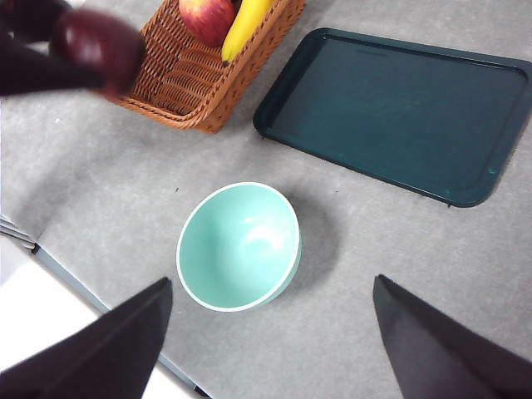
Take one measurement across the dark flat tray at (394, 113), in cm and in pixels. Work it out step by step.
Physical size: about 27.3 cm
Edge pixels: (288, 59), (516, 144)
Apparent size = sqrt((516 - 288)^2 + (144 - 59)^2) = 243 px
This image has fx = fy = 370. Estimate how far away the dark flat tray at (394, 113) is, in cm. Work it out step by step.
Depth = focal length * physical size / apparent size = 370 * 27.3 / 243 = 41.6 cm
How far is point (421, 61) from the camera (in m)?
0.406
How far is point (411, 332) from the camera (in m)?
0.095
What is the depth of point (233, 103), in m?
0.472
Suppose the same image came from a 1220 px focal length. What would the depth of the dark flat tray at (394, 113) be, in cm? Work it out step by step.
Depth = focal length * physical size / apparent size = 1220 * 27.3 / 243 = 137.1 cm
